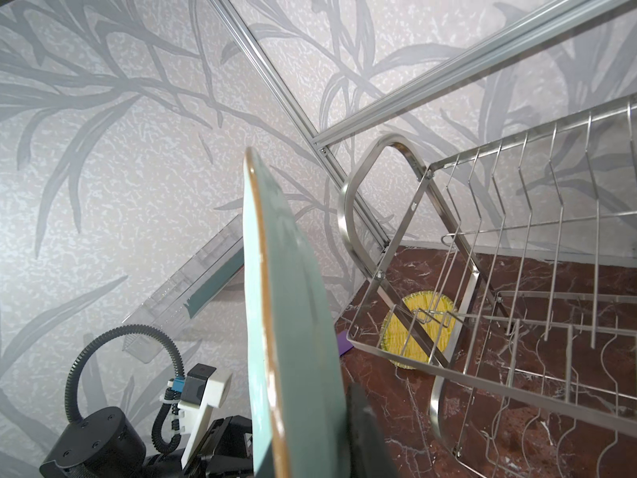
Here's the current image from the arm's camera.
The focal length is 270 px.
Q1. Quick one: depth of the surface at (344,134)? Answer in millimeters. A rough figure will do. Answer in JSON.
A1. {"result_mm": 665}

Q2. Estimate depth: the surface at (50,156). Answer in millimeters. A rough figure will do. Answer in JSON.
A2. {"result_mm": 546}

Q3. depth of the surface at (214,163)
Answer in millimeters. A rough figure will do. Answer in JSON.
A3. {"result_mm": 693}

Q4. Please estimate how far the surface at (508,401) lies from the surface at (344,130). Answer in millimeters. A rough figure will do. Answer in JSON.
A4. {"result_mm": 593}

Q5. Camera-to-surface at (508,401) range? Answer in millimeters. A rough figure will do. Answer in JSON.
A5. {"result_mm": 406}

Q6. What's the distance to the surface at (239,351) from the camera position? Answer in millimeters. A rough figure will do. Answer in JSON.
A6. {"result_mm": 751}

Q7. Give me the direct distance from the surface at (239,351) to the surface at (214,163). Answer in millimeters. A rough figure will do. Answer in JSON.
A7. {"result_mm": 479}

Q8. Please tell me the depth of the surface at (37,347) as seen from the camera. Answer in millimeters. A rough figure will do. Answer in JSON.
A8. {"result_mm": 551}

